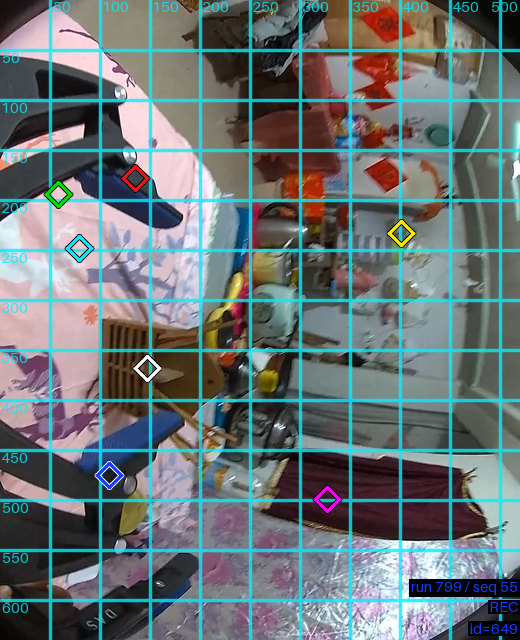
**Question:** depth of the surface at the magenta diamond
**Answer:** 0.728 m

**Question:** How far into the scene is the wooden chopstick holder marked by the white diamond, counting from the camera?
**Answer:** 0.319 m

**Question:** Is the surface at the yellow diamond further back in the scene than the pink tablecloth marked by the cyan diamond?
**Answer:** yes

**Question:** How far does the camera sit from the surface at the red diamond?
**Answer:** 0.075 m

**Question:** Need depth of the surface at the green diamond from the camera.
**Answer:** 0.218 m

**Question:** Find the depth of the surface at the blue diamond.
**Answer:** 0.063 m

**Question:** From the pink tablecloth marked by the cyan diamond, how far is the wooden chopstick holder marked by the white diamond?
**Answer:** 0.200 m

